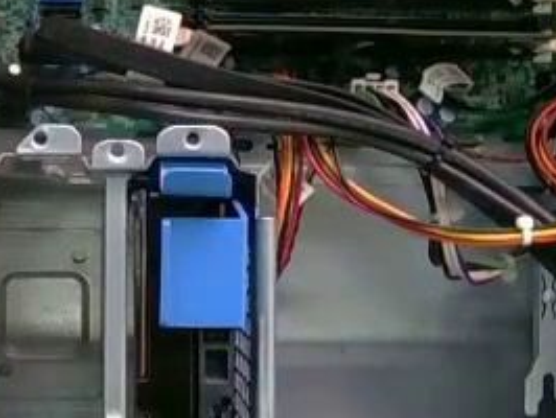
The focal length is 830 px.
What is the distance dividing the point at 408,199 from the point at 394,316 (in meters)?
0.051

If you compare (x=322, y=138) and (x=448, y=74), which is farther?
(x=448, y=74)

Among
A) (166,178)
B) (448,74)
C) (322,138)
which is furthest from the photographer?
(448,74)

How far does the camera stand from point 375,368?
0.369 meters

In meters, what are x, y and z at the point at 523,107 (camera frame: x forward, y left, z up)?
(0.362, -0.100, 0.042)

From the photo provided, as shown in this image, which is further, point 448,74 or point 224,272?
point 448,74

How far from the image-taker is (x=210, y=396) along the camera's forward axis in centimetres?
20.1

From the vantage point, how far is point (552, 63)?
1.206 ft

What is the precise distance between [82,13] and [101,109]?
0.076 meters

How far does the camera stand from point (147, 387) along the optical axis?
0.651 ft

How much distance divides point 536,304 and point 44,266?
0.191 meters

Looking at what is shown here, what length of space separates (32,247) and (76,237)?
0.019 metres

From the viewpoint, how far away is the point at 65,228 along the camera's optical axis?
0.339m

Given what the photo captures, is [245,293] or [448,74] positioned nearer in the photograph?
[245,293]

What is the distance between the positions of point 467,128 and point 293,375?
0.416 ft

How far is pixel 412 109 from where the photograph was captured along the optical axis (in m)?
0.312

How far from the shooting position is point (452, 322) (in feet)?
1.237

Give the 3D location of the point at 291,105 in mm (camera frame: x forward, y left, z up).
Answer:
(275, -4, 34)

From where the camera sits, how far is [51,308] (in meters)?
0.338

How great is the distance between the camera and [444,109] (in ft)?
1.146

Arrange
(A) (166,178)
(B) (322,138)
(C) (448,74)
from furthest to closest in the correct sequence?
(C) (448,74) → (B) (322,138) → (A) (166,178)

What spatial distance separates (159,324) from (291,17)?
17.9 centimetres

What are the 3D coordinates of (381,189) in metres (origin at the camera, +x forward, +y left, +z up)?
(0.369, -0.043, 0.009)
